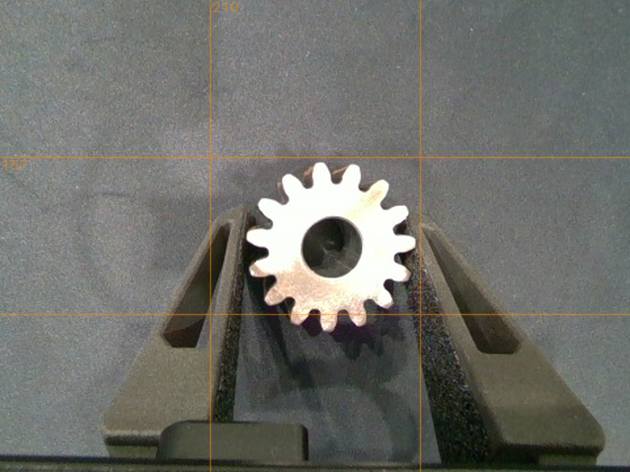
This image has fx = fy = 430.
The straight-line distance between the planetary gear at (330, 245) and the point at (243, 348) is 4.1 cm.
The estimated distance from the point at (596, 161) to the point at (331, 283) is 10.3 cm.
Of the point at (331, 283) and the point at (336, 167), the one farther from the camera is the point at (336, 167).
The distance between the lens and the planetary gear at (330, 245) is 12.3 cm.
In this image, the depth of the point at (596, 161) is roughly 14.6 cm.
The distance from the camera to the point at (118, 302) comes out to 12.1 cm.
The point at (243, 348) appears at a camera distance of 12.9 cm.
